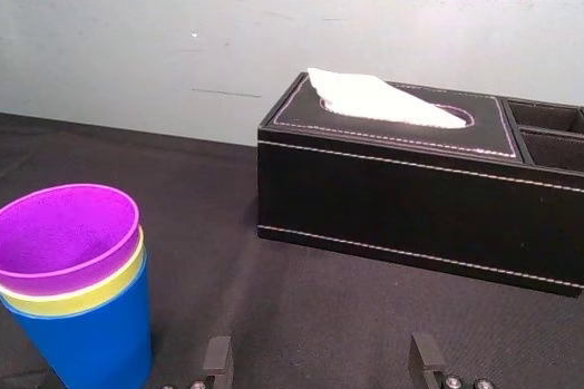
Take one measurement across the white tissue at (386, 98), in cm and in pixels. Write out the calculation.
Physical size ~ 2.7 cm
Edge pixels: (384, 120), (388, 84)
Apparent size = sqrt((388 - 384)**2 + (120 - 84)**2) = 36 px
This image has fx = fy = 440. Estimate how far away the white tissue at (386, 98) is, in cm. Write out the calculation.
Depth = focal length * physical size / apparent size = 440 * 2.7 / 36 = 33.0 cm
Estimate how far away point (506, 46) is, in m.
0.588
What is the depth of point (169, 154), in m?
0.457
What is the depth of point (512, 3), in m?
0.560
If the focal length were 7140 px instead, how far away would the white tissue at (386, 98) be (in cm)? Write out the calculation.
Depth = focal length * physical size / apparent size = 7140 * 2.7 / 36 = 535.5 cm
